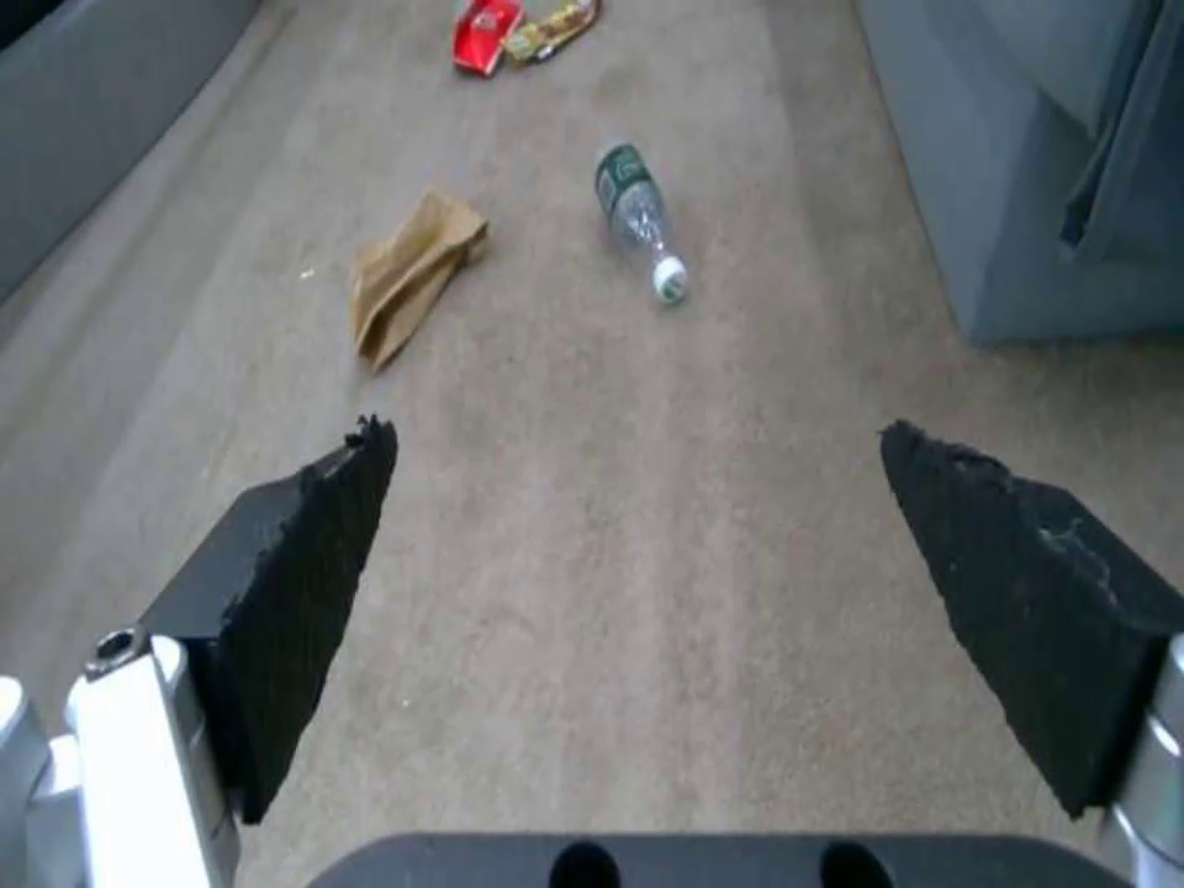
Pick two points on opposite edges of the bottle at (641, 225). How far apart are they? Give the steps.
Real size ≈ 5.5 cm
Edges: (615, 236), (666, 216)
Size in the image = √((666 − 615)² + (236 − 216)²) = 55 px
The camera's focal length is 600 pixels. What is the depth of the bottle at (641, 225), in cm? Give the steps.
Depth = focal length × real size / size in the image = 600 × 5.5 / 55 = 60.0 cm
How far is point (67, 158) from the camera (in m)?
0.972
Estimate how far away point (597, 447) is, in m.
0.540
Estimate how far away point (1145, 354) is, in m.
0.469
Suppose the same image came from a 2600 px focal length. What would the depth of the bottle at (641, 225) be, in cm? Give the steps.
Depth = focal length × real size / size in the image = 2600 × 5.5 / 55 = 260.0 cm
